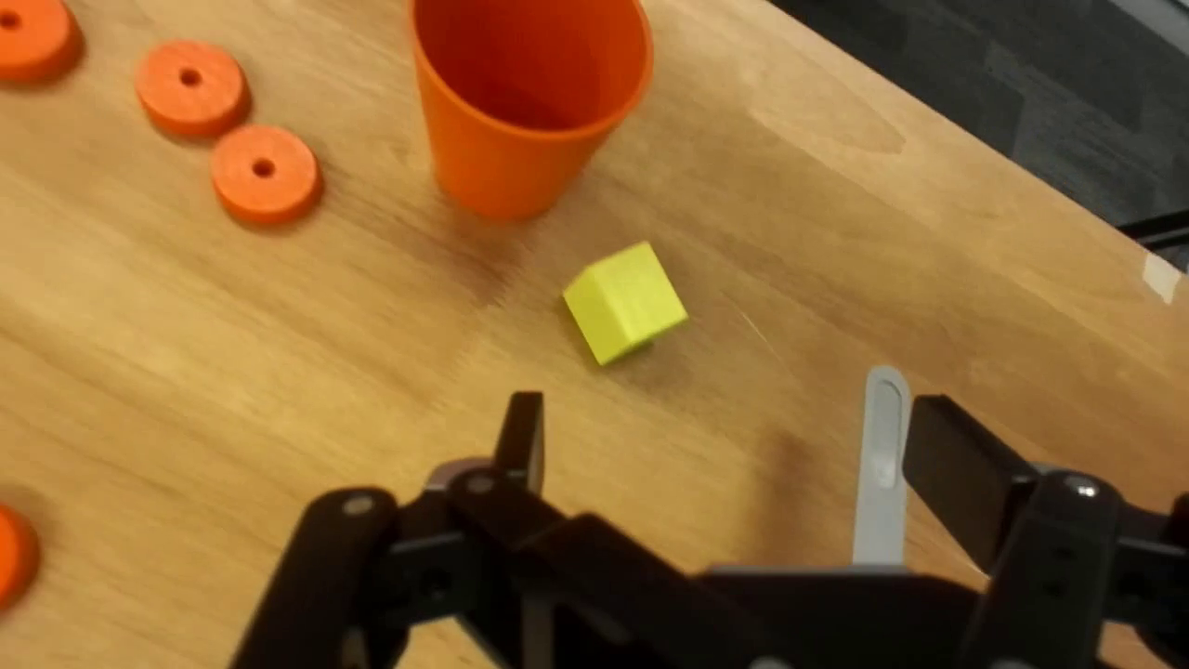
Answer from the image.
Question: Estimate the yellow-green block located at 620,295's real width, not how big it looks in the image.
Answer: Approx. 1.6 in.

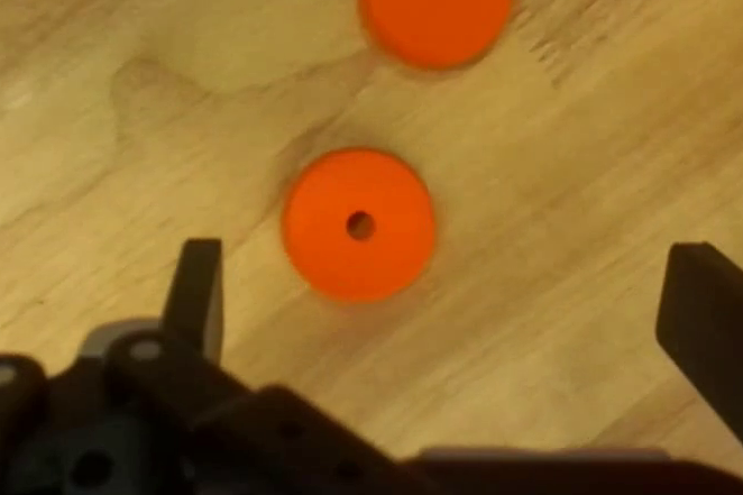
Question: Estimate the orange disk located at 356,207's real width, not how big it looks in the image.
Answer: Approx. 1.4 in.

